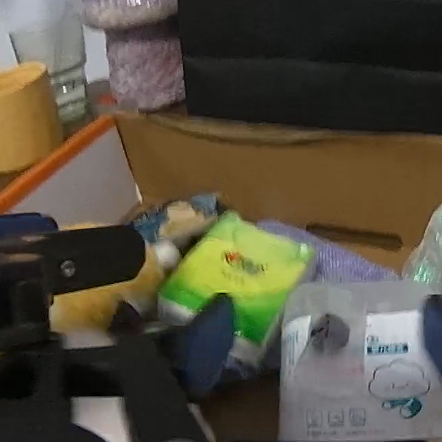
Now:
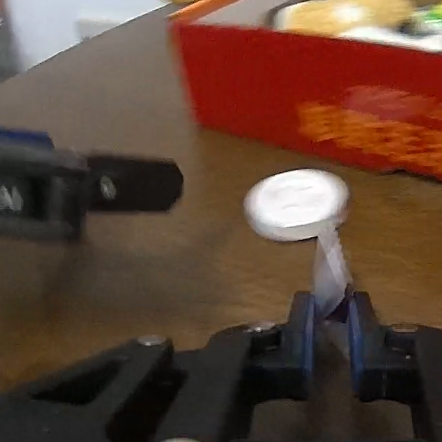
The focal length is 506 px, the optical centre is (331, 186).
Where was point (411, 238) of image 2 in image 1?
out of view
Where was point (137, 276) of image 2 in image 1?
out of view
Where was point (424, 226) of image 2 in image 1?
out of view
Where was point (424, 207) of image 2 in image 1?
out of view
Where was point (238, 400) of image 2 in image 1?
on the gripper
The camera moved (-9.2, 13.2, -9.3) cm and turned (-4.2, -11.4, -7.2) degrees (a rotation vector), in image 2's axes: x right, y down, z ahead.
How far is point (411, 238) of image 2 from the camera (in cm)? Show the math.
Match in image 1: out of view, so can't triangulate
Depth by eye ≈ 21.7 cm
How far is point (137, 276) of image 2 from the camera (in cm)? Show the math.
Match in image 1: out of view, so can't triangulate
Depth by eye ≈ 20.7 cm
